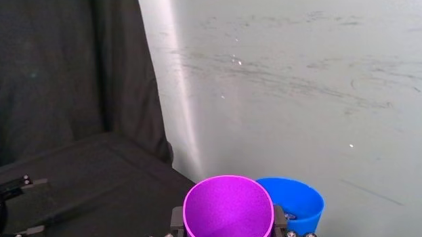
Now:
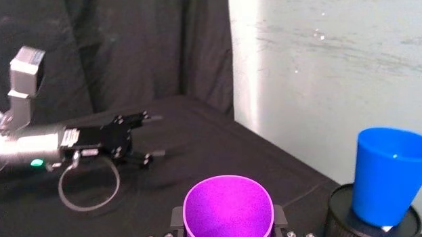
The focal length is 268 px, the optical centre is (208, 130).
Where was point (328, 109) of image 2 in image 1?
[256, 133]
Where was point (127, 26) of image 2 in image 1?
[28, 65]
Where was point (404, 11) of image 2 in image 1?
[304, 37]
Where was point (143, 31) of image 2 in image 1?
[51, 70]
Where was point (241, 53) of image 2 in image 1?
[171, 80]
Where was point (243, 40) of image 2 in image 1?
[170, 67]
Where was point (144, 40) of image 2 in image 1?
[53, 80]
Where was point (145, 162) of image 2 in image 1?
out of view
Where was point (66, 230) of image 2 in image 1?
out of view
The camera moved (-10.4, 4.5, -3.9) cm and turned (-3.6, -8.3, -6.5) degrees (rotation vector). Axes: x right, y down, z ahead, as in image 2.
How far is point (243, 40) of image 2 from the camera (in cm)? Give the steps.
Match in image 1: (170, 67)
Lens distortion: small
With the camera's turn undone = (170, 67) rotated by (3.6, 8.3, 6.5) degrees = (217, 48)
Shift in x = 217 - 243 = -26 px
Pixels from centre = 217 - 208 = 9 px
Depth = (focal length * move right - pixels from centre * move ahead) / shift = (268 * (-10.4) - 9 * (-3.9)) / (-26) = (-2787.2 - (-35.1)) / (-26) = -2752.1 / (-26) = 105.8 cm
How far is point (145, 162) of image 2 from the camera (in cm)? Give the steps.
Match in image 1: out of view, so can't triangulate
Depth by eye ≈ 38.9 cm
